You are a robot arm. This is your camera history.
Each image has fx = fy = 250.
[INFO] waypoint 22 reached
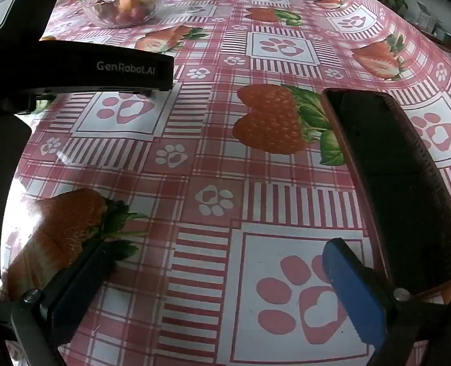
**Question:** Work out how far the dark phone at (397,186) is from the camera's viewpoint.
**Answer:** Roughly 12.6 cm

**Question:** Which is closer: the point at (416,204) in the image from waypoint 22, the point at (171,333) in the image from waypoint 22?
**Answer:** The point at (171,333) in the image from waypoint 22

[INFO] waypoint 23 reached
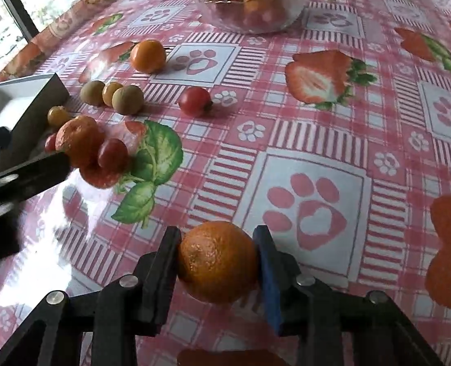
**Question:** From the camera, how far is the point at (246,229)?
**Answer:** Roughly 13.6 cm

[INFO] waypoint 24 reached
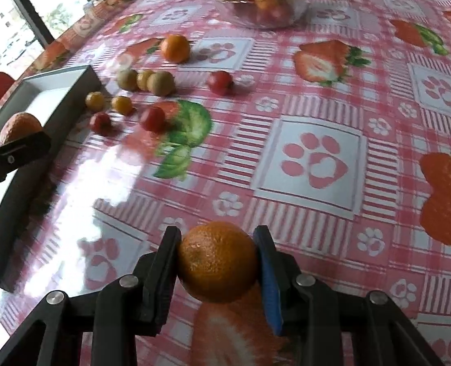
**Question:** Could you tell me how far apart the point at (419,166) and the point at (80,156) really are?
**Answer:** Roughly 30.1 cm

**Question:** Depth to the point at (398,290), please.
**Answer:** Roughly 11.3 cm

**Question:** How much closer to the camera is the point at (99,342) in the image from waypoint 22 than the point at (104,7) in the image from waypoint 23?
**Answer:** 31.7 cm

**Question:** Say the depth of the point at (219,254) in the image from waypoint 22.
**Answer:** Roughly 11.4 cm

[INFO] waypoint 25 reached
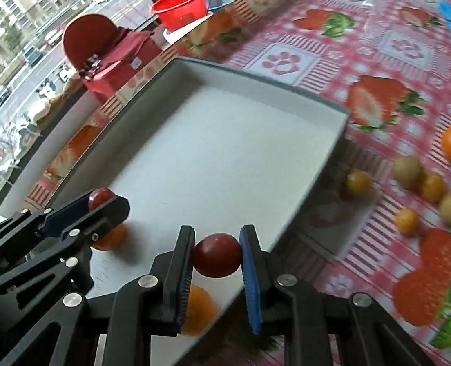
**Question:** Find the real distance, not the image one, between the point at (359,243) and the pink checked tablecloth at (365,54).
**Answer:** Roughly 22.1 cm

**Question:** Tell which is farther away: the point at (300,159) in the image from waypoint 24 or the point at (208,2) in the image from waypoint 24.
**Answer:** The point at (208,2) in the image from waypoint 24

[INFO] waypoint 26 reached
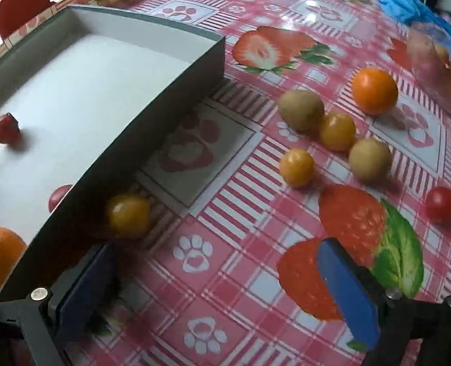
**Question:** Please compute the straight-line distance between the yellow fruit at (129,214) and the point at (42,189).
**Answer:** Roughly 7.3 cm

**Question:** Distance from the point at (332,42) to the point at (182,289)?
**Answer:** Roughly 23.9 cm

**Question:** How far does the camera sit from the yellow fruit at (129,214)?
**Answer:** Roughly 10.7 cm

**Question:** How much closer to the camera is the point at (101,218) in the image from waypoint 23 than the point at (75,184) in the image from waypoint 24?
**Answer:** 5.2 cm

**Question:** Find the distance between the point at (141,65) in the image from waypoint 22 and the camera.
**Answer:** Roughly 11.1 cm

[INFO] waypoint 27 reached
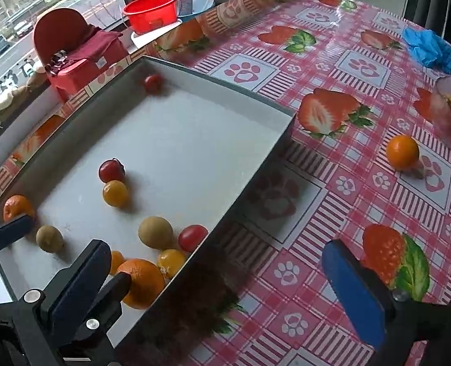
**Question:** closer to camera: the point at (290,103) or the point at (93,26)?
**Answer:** The point at (290,103)

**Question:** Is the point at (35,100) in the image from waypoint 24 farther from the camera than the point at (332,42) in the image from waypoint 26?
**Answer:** Yes

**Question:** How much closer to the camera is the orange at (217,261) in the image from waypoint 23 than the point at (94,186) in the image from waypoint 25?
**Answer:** 15.8 cm

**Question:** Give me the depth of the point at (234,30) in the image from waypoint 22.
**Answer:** Roughly 25.8 cm

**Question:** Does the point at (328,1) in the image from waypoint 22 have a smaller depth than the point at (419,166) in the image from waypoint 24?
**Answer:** No

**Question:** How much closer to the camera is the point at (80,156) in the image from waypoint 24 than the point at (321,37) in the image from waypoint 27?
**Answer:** 11.0 cm

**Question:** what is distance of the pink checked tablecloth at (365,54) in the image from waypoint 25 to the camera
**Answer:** Roughly 23.6 cm

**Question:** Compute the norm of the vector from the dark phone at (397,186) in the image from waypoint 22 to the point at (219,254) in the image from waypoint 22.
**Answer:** Roughly 11.1 cm

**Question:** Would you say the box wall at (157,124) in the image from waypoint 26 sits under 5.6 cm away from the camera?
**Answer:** No

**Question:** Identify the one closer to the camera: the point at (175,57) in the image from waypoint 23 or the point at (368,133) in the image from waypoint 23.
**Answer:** The point at (368,133) in the image from waypoint 23

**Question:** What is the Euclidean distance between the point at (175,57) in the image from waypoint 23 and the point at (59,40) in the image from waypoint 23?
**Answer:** Roughly 32.9 cm

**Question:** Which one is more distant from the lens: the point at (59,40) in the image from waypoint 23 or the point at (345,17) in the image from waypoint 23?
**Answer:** The point at (59,40) in the image from waypoint 23

